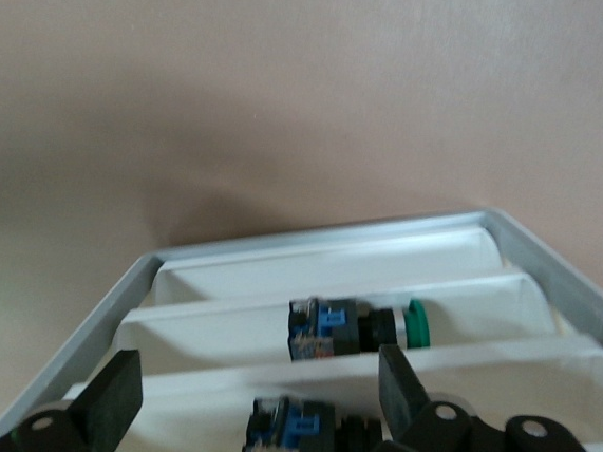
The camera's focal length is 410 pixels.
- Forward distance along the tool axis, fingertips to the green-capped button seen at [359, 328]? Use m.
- The approach-axis offset between the TCP and the green-capped button seen at [359, 328] is 0.060 m.
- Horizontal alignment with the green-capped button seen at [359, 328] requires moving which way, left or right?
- With respect to the fingers, the green-capped button seen at [359, 328] is located on the right.
